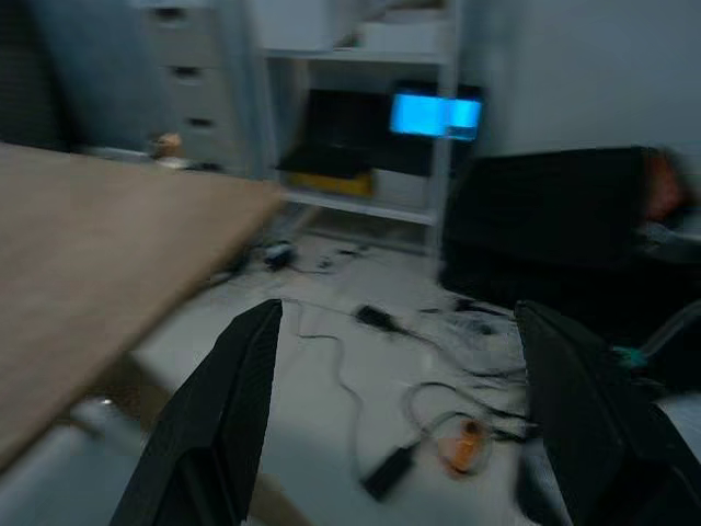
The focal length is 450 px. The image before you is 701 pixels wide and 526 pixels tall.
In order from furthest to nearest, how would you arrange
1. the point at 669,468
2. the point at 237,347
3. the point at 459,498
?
1. the point at 459,498
2. the point at 237,347
3. the point at 669,468

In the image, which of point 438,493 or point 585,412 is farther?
point 438,493

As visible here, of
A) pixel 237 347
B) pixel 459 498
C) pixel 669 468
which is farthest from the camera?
pixel 459 498

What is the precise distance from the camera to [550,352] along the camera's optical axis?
0.299ft

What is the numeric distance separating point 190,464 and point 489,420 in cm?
96.5

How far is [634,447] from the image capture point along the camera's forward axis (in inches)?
2.66

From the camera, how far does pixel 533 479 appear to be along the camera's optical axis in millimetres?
818

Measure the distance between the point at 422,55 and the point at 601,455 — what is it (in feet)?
3.562

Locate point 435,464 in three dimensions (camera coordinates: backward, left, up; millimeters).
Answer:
(-871, -166, -407)

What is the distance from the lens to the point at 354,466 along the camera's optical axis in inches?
34.38

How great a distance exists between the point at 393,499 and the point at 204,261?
2.302ft

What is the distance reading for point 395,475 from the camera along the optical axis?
0.858m

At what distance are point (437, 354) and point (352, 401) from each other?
0.238 metres

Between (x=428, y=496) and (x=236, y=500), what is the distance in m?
0.874

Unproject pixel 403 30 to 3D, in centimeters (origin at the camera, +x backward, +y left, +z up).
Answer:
(-102.7, -12.2, 52.5)

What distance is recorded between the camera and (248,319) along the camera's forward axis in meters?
0.111

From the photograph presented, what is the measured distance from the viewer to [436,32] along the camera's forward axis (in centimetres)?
99.6

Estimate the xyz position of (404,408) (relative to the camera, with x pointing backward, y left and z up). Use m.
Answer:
(-0.963, -0.116, -0.328)

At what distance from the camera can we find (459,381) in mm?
1001

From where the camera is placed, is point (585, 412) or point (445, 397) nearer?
point (585, 412)

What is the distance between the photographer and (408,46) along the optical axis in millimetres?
1039

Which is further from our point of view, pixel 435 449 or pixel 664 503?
pixel 435 449
